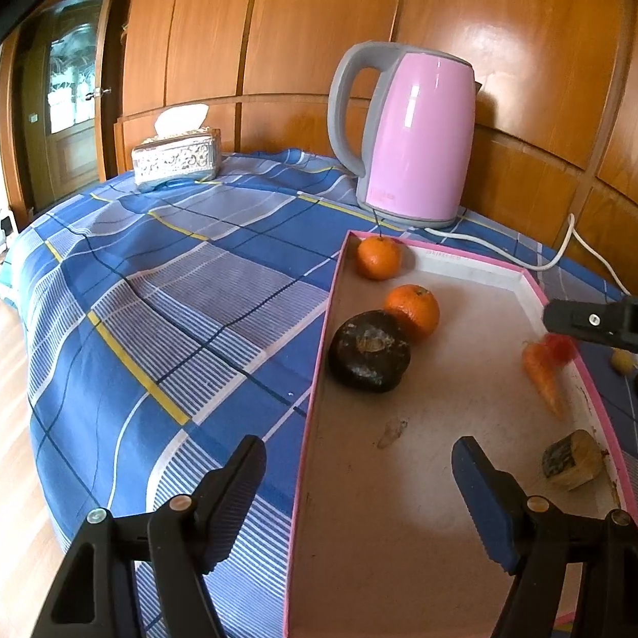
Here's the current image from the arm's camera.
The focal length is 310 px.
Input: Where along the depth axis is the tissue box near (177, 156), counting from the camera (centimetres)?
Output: 41.9
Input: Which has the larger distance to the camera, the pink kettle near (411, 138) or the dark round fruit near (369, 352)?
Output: pink kettle
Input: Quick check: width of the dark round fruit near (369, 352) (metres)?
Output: 0.046
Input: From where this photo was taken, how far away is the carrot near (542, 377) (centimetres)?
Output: 19.9
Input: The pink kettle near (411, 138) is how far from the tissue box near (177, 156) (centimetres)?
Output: 42.7
